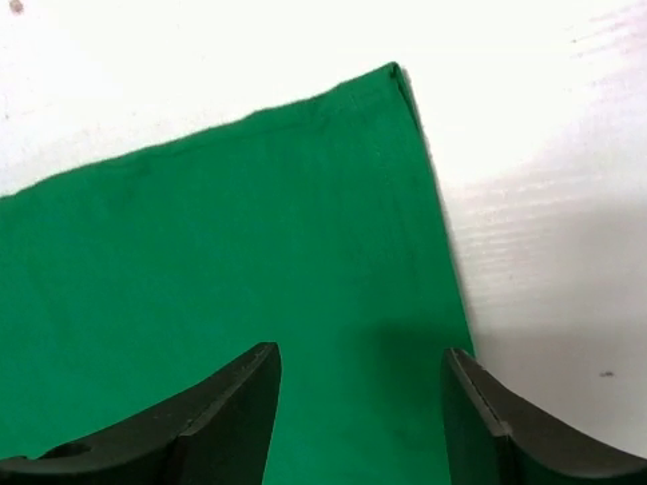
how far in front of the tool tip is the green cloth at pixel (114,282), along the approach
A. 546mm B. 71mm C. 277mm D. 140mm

B. 71mm

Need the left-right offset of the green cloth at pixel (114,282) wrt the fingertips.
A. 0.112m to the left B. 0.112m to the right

A. 0.112m to the left

